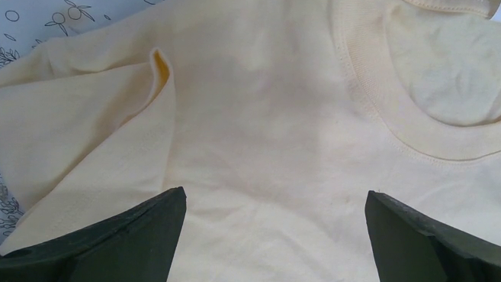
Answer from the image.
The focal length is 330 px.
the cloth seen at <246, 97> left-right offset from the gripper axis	Left 2 cm
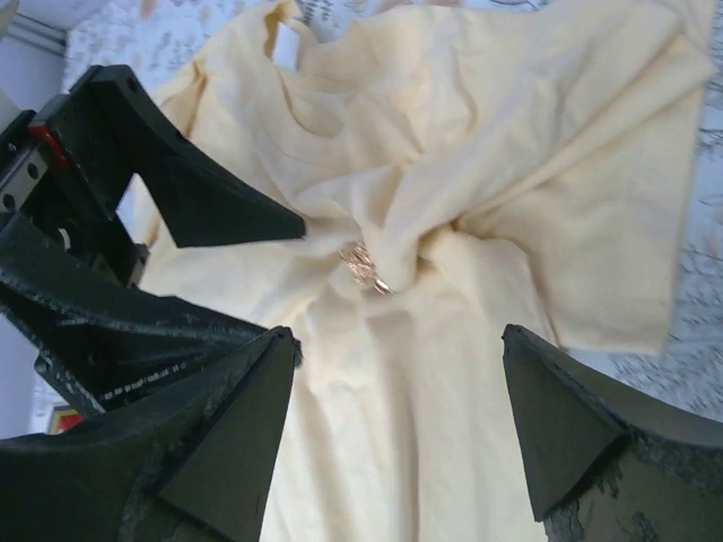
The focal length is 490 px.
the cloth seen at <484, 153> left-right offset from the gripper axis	Right 4 cm
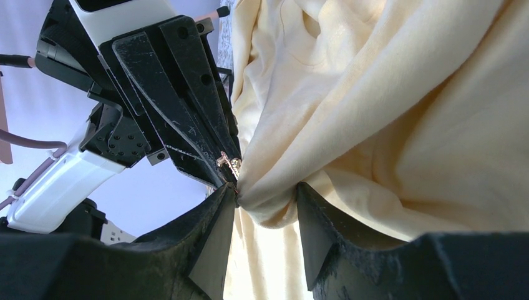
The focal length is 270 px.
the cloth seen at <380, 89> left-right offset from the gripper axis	Right 4 cm
